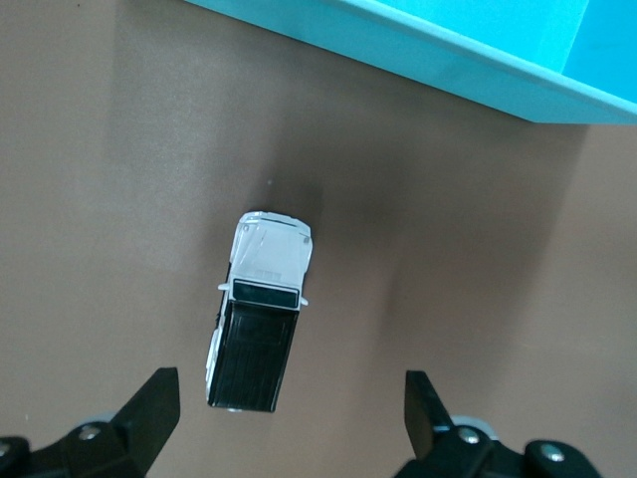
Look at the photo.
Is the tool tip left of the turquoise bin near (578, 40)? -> Yes.
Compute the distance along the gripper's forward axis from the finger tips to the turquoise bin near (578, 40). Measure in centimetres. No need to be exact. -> 13 cm or so.
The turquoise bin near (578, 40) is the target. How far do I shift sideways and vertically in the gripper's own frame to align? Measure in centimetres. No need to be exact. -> It's 20 cm to the right and 19 cm up in the gripper's frame.
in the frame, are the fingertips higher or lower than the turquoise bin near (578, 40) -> In the frame, the fingertips appear lower than the turquoise bin near (578, 40).
